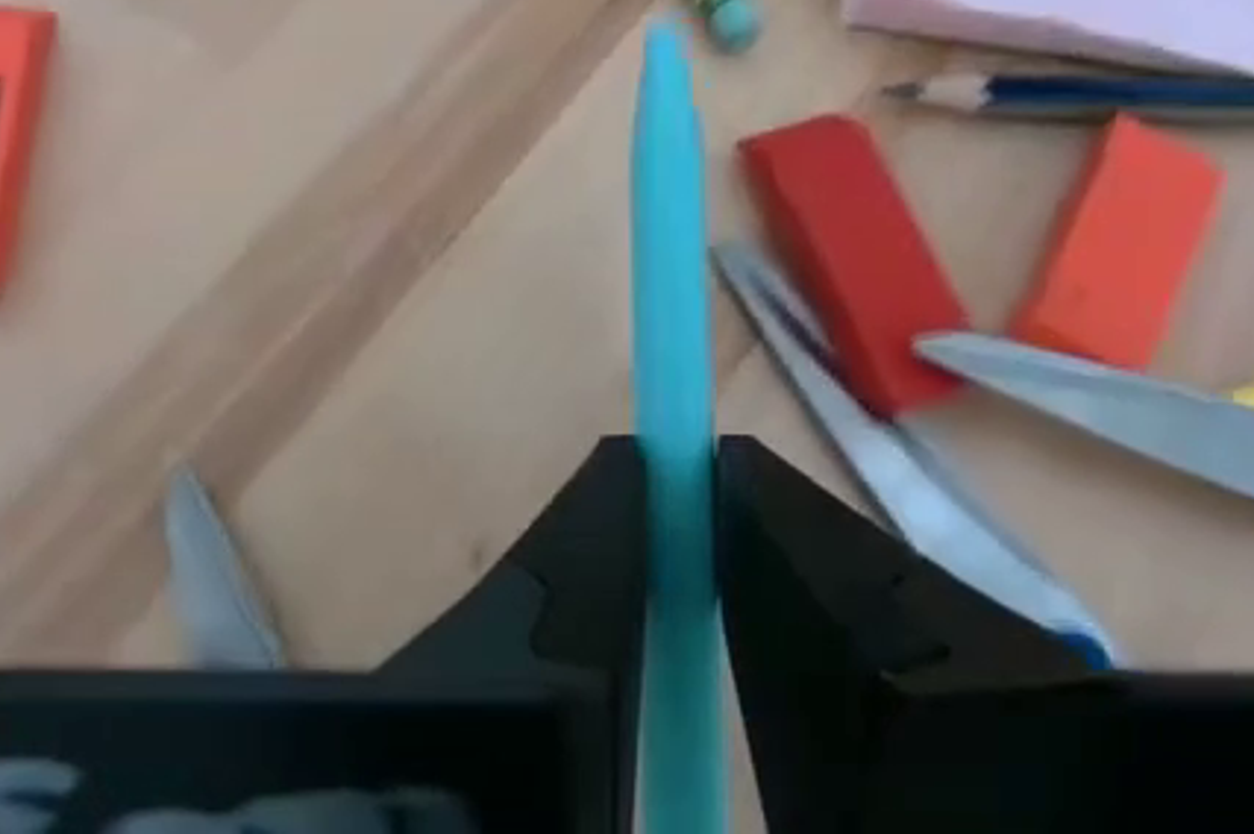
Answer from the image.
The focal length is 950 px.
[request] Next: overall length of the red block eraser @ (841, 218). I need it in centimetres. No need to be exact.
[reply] Roughly 5 centimetres
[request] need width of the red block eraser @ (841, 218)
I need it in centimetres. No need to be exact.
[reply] Roughly 2 centimetres
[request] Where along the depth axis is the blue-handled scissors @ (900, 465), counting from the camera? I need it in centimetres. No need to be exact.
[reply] Roughly 14 centimetres
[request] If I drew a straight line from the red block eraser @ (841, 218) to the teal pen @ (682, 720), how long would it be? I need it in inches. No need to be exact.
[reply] Roughly 3 inches
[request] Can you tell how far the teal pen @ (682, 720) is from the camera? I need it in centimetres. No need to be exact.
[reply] Roughly 10 centimetres
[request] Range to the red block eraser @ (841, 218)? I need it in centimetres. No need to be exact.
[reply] Roughly 15 centimetres
